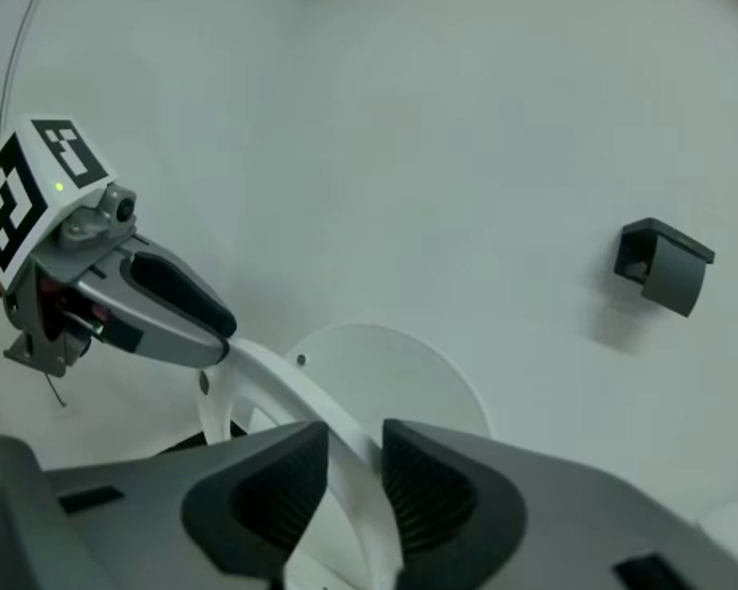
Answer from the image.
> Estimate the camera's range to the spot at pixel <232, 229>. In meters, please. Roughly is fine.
0.73 m
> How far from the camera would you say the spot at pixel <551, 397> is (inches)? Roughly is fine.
17 in
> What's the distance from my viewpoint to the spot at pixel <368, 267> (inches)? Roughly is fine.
24 in
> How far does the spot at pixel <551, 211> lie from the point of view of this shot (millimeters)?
422 mm
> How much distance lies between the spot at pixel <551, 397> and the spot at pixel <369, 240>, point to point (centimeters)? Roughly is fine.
56 cm
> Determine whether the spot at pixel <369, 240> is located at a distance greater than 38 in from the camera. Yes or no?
no
